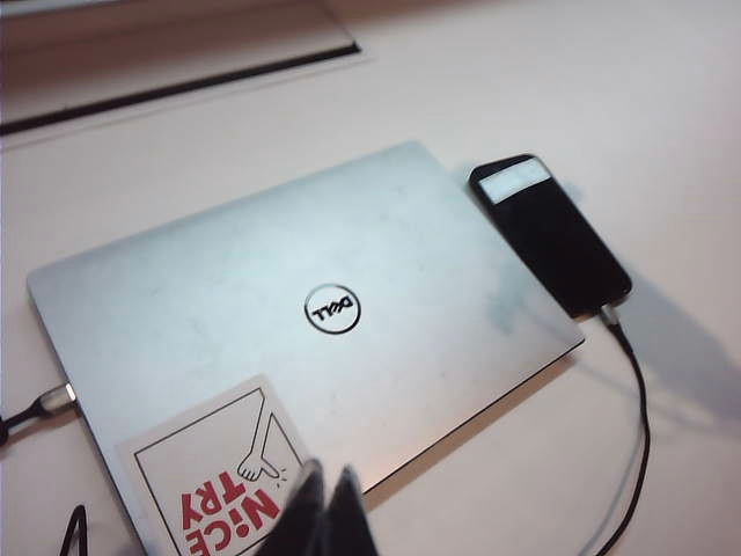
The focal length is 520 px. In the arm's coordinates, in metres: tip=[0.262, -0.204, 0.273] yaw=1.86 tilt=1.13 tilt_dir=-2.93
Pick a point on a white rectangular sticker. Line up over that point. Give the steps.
White rectangular sticker: pixel (212, 472)
Where the gripper would land: below the picture
Error right in the picture ≈ -0.048 m
Error up in the picture ≈ 0.057 m
Picture right, in the arm's axes = (cos(yaw), sin(yaw)) = (cos(1.86), sin(1.86)) = (-0.285, 0.958)
Picture up, in the arm's axes = (-sin(yaw), cos(yaw)) = (-0.958, -0.285)
Move = error right × picture right + error up × picture up = -0.048 × (-0.285, 0.958) + 0.057 × (-0.958, -0.285) = (-0.041, -0.062) m
New position = tip + move = (0.262, -0.204) + (-0.041, -0.062) = (0.221, -0.266) m
Length of the move = √((-0.041)² + (-0.062)²) = 0.074 m
Already lined up (within 0.02 m)? 0.074 ≥ 0.02, so no
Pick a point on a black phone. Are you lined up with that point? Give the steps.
Black phone: pixel (534, 213)
Where the gripper would land: below the picture
Error right in the picture ≈ 0.184 m
Error up in the picture ≈ 0.295 m
Picture right, in the arm's axes = (cos(yaw), sin(yaw)) = (cos(1.86), sin(1.86)) = (-0.285, 0.958)
Picture up, in the arm's axes = (-sin(yaw), cos(yaw)) = (-0.958, -0.285)
Move = error right × picture right + error up × picture up = 0.184 × (-0.285, 0.958) + 0.295 × (-0.958, -0.285) = (-0.335, 0.092) m
New position = tip + move = (0.262, -0.204) + (-0.335, 0.092) = (-0.073, -0.112) m
Length of the move = √((-0.335)² + 0.092²) = 0.347 m
Lined up (within 0.02 m)? 0.347 ≥ 0.02, so no
